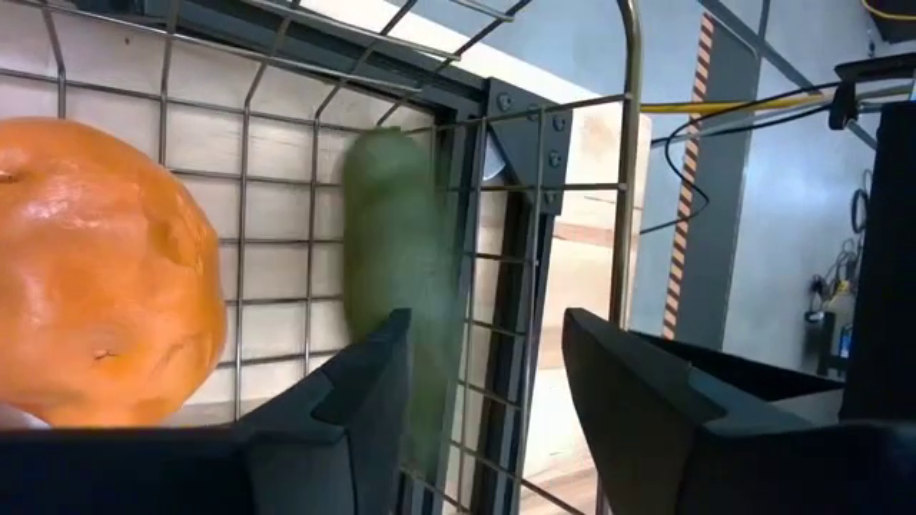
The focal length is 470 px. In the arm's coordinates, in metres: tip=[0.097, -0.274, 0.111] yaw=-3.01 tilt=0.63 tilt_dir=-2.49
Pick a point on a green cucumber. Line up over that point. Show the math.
Green cucumber: pixel (398, 258)
Spot straight below the gripper: (333, 280)
Gap right in the image: about 0.026 m
Gap up in the image: about 0.011 m
Image right, in the arm's axes = (cos(yaw), sin(yaw)) = (cos(-3.01), sin(-3.01)) = (-0.991, -0.131)
Image up, in the arm's axes = (-sin(yaw), cos(yaw)) = (0.131, -0.991)
Move = gap right * image right + gap up * image up = 0.026 * (-0.991, -0.131) + 0.011 * (0.131, -0.991) = (-0.024, -0.014) m
Target = tip + move = (0.097, -0.274) + (-0.024, -0.014) = (0.073, -0.288) m
Distance to move = sqrt((-0.024)^2 + (-0.014)^2) = 0.028 m
Already lined up (within 0.02 m)? 0.028 >= 0.02, so no
